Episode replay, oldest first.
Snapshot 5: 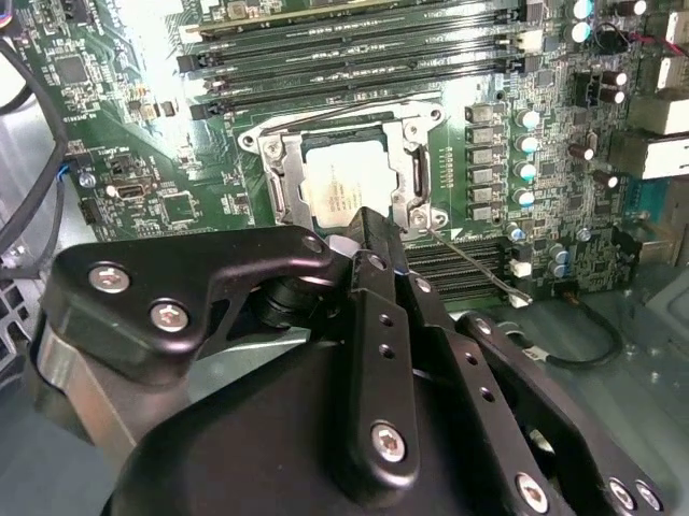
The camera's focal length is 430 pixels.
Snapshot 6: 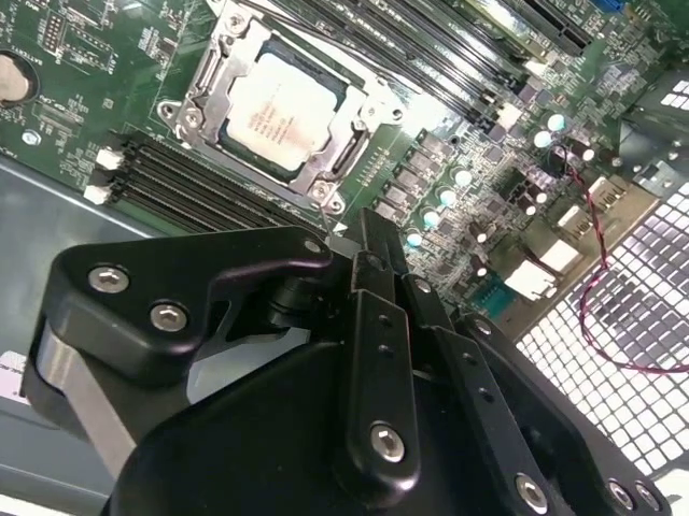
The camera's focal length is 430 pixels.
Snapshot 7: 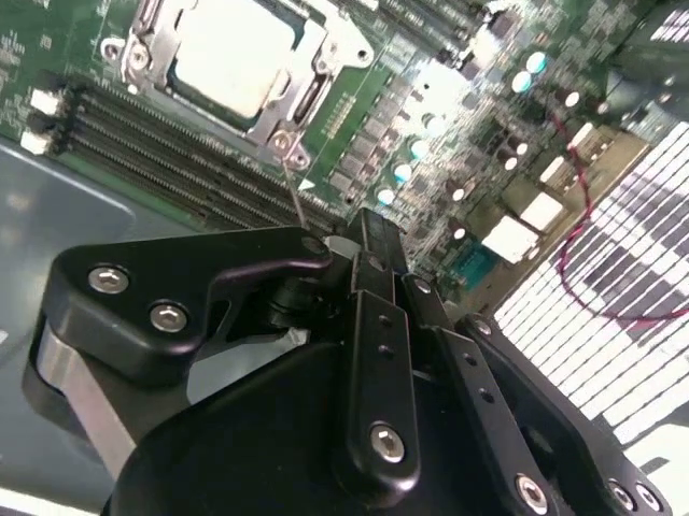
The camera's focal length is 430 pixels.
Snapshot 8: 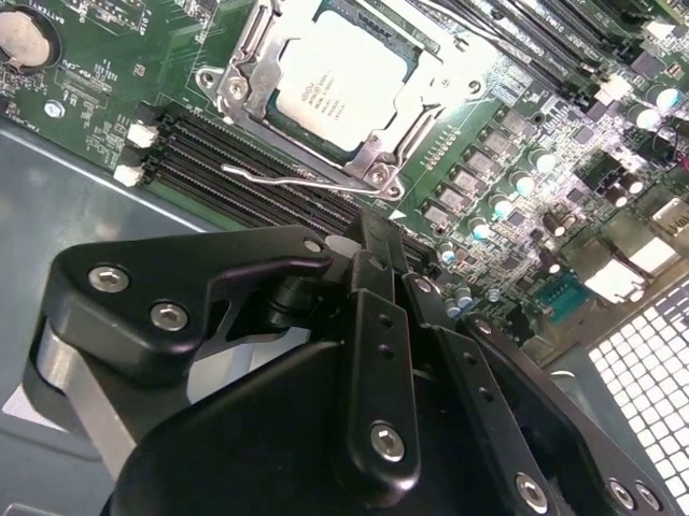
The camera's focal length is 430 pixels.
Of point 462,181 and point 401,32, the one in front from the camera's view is point 401,32.
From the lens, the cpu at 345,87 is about 7 inches away.
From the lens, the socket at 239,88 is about 7 inches away.
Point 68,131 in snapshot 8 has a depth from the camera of 8 inches.
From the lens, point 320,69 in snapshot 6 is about 8 inches away.
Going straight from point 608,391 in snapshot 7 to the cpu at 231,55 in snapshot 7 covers 8 inches.
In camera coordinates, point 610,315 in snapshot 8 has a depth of 8 inches.
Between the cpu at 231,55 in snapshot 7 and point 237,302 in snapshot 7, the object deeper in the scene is the cpu at 231,55 in snapshot 7.
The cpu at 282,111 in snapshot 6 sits 8 inches from the camera.
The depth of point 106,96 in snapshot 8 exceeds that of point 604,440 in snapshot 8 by 4 inches.
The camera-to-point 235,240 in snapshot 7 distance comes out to 4 inches.
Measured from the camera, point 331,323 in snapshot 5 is 4 inches away.
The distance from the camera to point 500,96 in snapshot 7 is 8 inches.
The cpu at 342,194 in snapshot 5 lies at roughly 9 inches from the camera.
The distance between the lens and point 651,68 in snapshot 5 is 8 inches.
